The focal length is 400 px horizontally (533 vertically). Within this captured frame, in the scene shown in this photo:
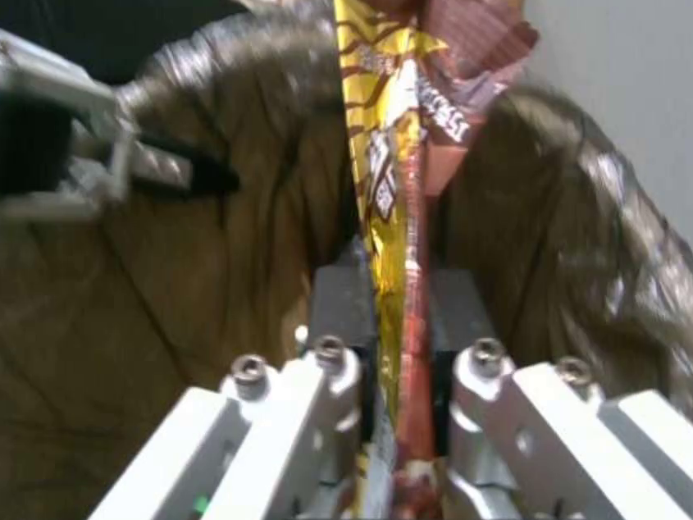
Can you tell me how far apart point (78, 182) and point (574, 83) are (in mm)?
863

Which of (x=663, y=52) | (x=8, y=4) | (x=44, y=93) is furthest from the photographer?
(x=663, y=52)

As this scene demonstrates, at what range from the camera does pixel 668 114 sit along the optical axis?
2.263 ft

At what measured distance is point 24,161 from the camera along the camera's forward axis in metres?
0.139

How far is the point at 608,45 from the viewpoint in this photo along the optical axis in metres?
0.722

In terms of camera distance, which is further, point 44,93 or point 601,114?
point 601,114

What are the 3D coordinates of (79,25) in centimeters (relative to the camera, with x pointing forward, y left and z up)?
(58.7, 39.3, 26.0)

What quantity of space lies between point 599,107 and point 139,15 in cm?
83.4

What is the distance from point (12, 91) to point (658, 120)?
0.892m

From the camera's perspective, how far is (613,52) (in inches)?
28.33

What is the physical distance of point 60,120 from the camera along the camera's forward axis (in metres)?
0.144

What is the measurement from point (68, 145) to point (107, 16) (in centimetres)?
58.0

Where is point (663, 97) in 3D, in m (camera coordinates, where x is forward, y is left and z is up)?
(0.687, -0.558, 0.215)

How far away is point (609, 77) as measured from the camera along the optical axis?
2.405ft

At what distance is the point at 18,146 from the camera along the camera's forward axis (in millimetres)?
135

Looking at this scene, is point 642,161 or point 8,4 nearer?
point 8,4

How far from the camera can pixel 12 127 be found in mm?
131
